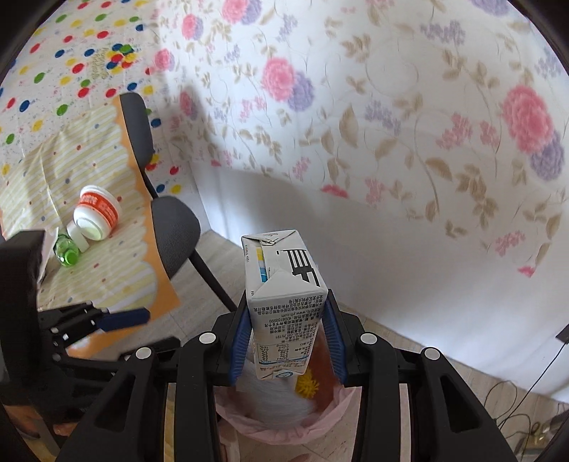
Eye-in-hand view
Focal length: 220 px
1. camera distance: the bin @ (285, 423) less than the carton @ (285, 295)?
no
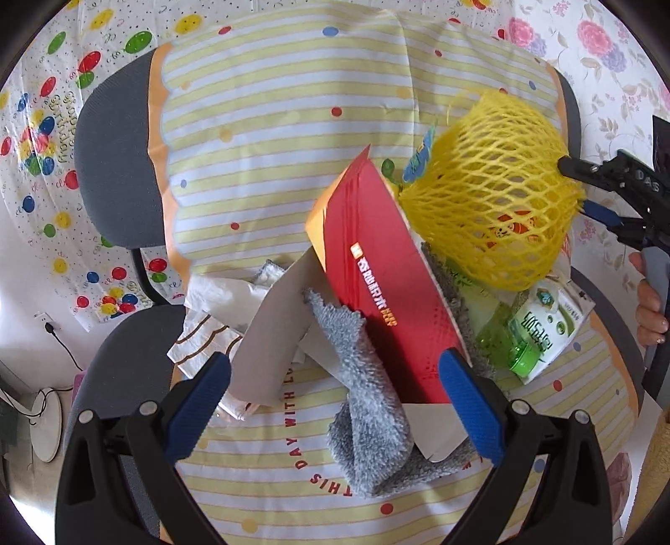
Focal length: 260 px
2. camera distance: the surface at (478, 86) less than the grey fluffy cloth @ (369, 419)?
no
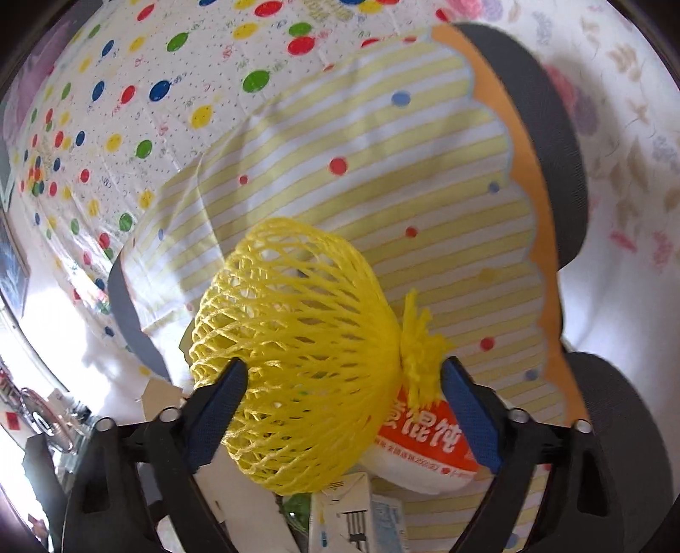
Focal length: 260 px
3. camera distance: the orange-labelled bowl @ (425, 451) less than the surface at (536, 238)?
yes
